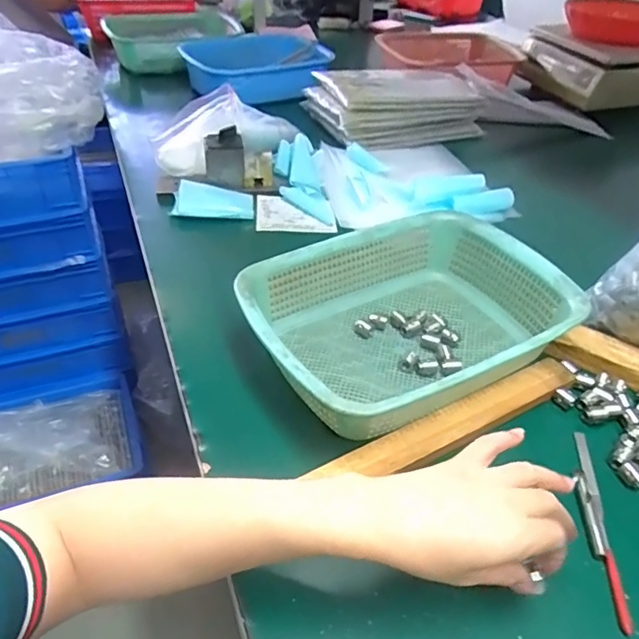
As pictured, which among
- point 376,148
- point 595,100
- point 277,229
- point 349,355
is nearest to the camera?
point 349,355

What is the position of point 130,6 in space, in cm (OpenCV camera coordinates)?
(-46.2, -75.3, 137.0)

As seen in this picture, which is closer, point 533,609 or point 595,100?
point 533,609

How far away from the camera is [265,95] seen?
3.687ft

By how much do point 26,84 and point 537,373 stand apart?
3.121 feet

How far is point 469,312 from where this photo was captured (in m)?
0.603

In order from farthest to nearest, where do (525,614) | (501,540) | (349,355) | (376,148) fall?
(376,148)
(349,355)
(525,614)
(501,540)

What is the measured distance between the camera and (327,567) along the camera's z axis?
0.363m

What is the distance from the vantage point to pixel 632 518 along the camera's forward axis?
0.421 m

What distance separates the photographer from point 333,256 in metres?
0.577

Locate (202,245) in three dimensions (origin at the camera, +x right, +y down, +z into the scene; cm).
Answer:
(-16.9, -10.4, 77.7)

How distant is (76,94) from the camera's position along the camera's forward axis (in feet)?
3.360

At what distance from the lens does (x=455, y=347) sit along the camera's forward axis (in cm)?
55.6

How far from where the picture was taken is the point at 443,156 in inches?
39.85

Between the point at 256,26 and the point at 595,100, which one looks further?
the point at 256,26

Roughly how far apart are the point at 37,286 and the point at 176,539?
36.20 inches

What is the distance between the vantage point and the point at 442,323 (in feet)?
1.899

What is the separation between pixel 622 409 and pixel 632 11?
1019 millimetres

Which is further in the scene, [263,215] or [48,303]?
[48,303]

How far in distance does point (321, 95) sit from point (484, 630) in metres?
0.888

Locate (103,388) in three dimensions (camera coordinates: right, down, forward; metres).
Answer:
(-0.507, 0.164, 1.228)

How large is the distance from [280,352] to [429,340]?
0.189m

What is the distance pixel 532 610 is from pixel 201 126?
741 millimetres
